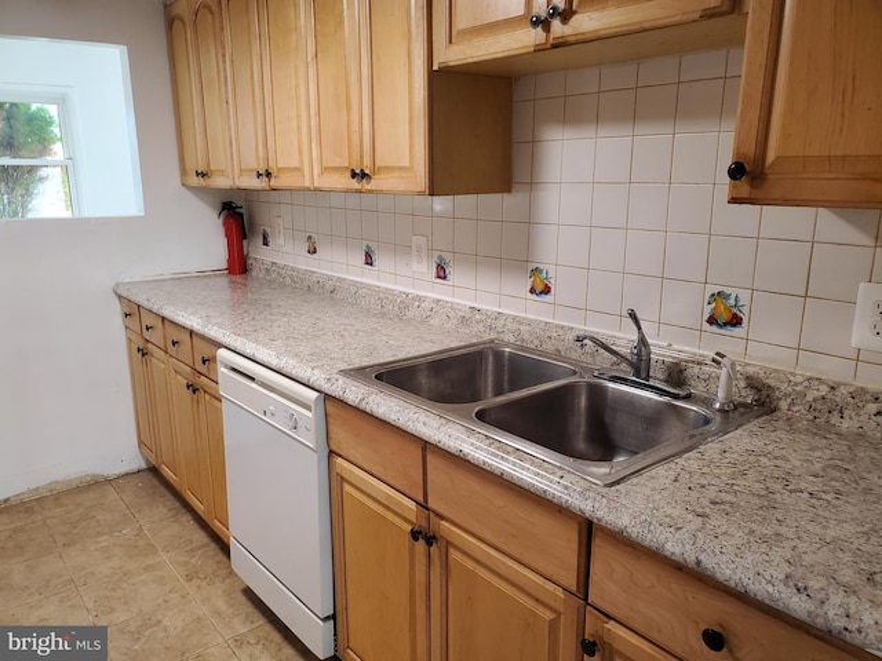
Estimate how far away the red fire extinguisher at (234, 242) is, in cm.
319.1
